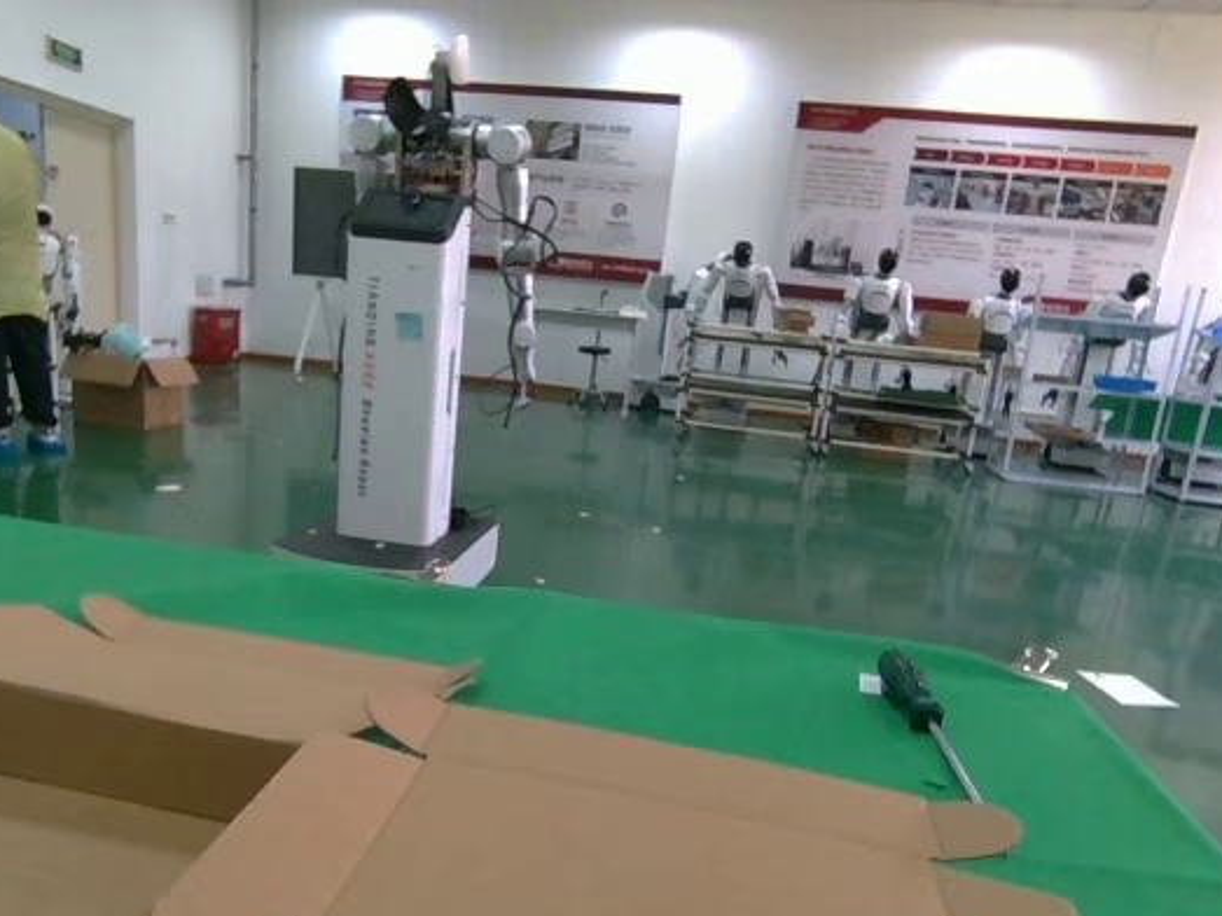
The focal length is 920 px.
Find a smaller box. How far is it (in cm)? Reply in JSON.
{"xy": [136, 396], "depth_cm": 528.5}
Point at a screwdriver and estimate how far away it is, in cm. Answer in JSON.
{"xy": [905, 683], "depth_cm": 65.1}
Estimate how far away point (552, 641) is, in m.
0.730
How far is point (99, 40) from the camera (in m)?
5.830
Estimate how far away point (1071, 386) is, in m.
5.586
